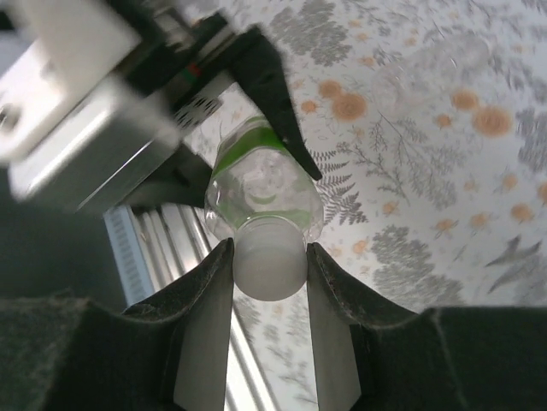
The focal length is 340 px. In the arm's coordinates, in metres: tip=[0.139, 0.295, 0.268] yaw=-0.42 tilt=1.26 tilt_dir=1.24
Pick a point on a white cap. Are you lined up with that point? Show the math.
White cap: pixel (270, 257)
Spot straight below the gripper: (271, 247)
Offset right in the image ≈ 0.003 m
Offset up in the image ≈ -0.007 m
Image right, in the arm's axes = (cos(yaw), sin(yaw)) = (cos(-0.42), sin(-0.42)) = (0.913, -0.408)
Image up, in the arm's axes = (-sin(yaw), cos(yaw)) = (0.408, 0.913)
Move = offset right × image right + offset up × image up = 0.003 × (0.913, -0.408) + (-0.007) × (0.408, 0.913) = (0.000, -0.008) m
New position = tip + move = (0.139, 0.295) + (0.000, -0.008) = (0.139, 0.287) m
Length of the move = √(0.000² + (-0.008)²) = 0.008 m
Lined up (within 0.02 m)? 0.008 < 0.02, so yes
